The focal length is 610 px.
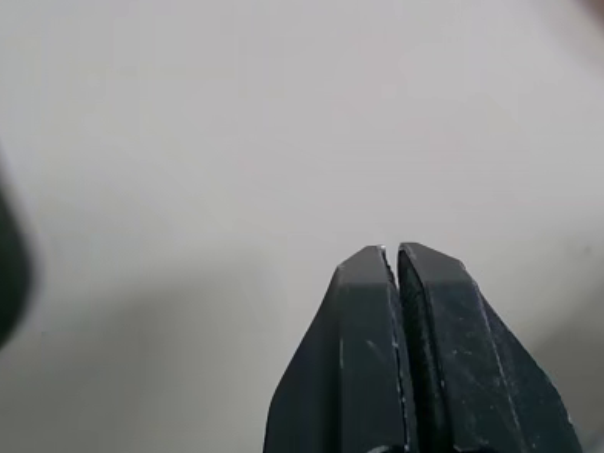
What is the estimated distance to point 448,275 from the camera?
0.077m

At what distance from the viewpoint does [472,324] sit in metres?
0.069

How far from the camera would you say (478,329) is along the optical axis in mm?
69

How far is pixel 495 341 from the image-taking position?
0.069 metres

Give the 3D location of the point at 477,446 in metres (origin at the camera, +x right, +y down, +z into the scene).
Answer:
(0.016, 0.021, 0.057)

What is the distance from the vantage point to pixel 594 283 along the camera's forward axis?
0.186 metres

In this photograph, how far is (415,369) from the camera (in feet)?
0.223

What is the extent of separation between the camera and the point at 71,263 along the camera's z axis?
7.21 inches

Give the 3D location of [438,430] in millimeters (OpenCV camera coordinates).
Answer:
(14, 20, 60)

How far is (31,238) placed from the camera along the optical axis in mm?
187

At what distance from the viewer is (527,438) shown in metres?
0.059
